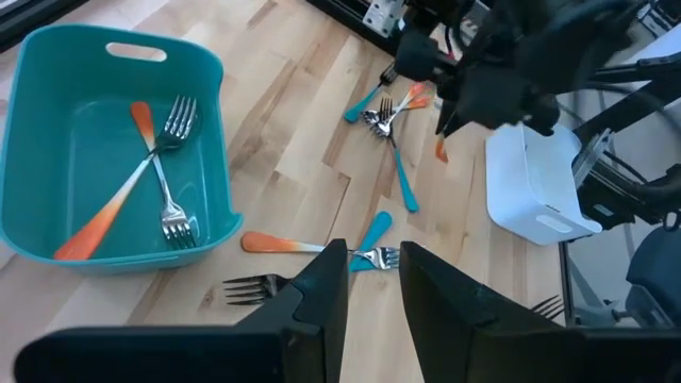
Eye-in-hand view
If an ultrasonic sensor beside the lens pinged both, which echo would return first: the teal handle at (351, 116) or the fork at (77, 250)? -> The fork
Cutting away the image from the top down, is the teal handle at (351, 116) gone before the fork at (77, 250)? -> Yes
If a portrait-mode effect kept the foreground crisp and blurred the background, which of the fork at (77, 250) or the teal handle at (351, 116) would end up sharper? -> The fork
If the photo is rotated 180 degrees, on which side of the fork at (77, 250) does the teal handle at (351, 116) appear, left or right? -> Left
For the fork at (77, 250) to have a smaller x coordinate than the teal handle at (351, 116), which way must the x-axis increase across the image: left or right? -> Right
